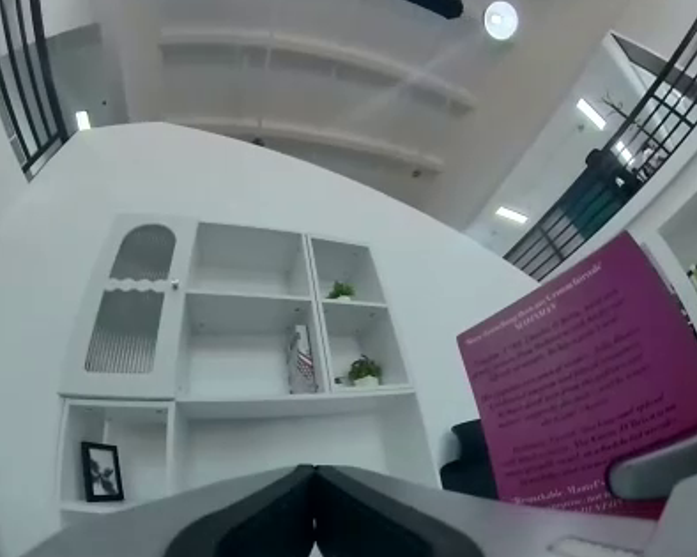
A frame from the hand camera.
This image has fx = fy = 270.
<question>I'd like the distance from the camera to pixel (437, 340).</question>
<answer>126.2 centimeters</answer>
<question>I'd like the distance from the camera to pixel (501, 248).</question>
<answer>582.1 centimeters</answer>
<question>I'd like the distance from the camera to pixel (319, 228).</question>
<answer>149.5 centimeters</answer>
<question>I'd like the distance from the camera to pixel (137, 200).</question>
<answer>119.9 centimeters</answer>
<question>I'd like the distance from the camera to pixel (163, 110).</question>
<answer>326.7 centimeters</answer>
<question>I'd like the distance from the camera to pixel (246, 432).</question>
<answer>70.9 centimeters</answer>
